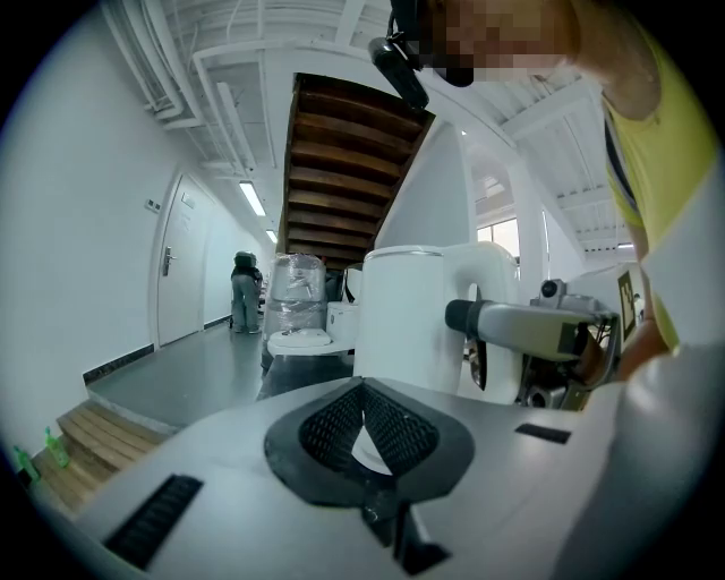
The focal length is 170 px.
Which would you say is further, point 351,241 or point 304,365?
point 351,241

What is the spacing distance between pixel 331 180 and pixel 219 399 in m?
2.263

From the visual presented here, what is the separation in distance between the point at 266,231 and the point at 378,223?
11.517 feet

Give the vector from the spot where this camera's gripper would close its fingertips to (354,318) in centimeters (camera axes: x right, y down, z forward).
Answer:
(-7.9, 16.8, 115.4)

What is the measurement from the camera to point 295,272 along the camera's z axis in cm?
147.5

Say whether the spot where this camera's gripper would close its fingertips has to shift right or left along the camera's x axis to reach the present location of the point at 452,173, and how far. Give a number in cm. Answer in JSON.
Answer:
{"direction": "right", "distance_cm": 74.1}

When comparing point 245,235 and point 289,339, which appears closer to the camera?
point 289,339

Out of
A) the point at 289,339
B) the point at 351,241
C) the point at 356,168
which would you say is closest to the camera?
the point at 289,339

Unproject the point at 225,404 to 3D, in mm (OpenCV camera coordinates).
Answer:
(-1009, 851, 910)

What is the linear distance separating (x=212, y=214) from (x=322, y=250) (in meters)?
1.871

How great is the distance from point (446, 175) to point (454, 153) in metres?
0.205

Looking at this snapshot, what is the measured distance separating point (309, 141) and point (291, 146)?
191mm

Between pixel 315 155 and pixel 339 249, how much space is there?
140.8cm

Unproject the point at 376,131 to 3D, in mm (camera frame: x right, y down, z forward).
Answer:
(127, -1528, 1308)

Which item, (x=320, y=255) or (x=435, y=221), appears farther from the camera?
(x=320, y=255)

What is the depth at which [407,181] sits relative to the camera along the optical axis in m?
1.847

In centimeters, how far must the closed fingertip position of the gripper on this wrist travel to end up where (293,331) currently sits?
123.1

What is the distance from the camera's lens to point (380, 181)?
179.0 cm

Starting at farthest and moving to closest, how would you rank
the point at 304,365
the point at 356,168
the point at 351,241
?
1. the point at 351,241
2. the point at 356,168
3. the point at 304,365

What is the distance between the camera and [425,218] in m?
1.547

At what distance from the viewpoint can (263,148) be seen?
1.588 metres

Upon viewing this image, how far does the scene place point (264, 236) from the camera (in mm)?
4276

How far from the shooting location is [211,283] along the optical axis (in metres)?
2.322

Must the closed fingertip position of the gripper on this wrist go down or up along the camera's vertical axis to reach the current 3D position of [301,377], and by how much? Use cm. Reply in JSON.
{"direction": "down", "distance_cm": 18.9}

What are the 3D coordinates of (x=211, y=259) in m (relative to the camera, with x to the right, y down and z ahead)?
(-2.482, -0.481, 2.231)

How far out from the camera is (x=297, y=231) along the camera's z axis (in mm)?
2205

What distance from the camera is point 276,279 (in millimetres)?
1420
